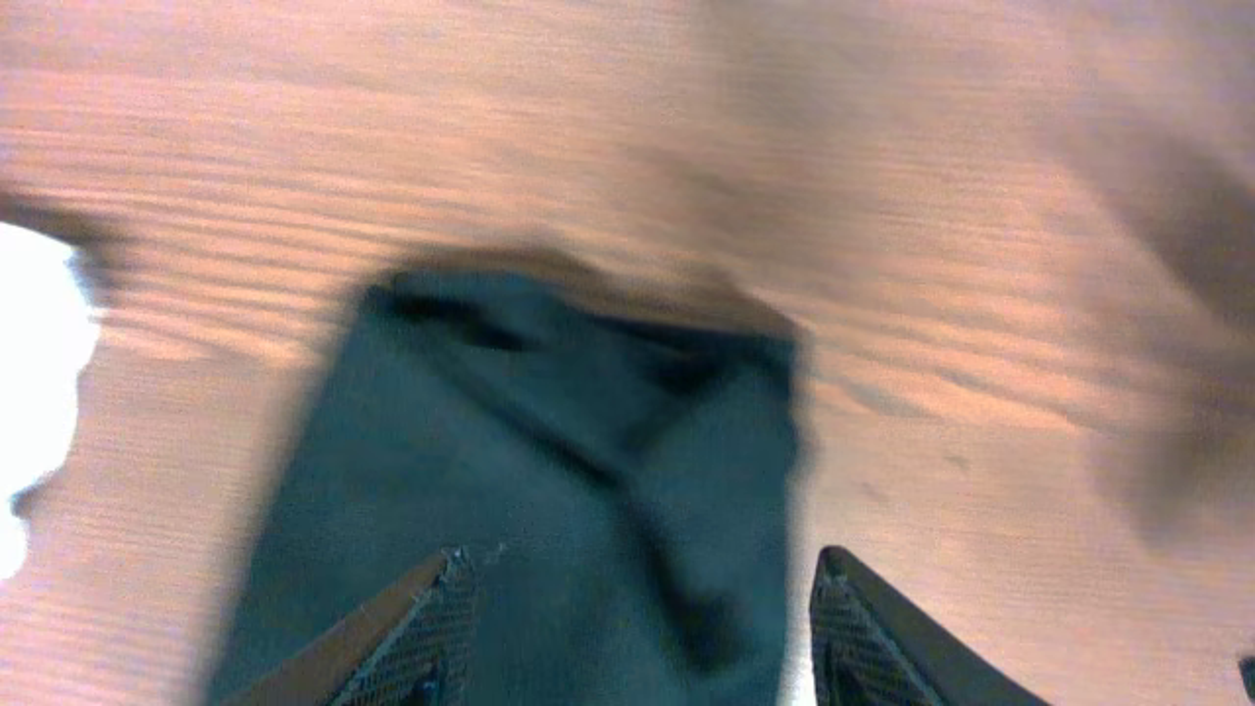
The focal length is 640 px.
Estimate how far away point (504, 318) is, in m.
0.30
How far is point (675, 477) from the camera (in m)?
0.27
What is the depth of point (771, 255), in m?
0.30
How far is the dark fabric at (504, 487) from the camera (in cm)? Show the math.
True span ≈ 22.9 cm
Edge pixels: (280, 486), (786, 489)
Span in the image = √((786 - 280)² + (489 - 486)²) = 506 px
Distance from the camera = focal length · true span / span in the image = 640 · 22.9 / 506 = 29.0 cm
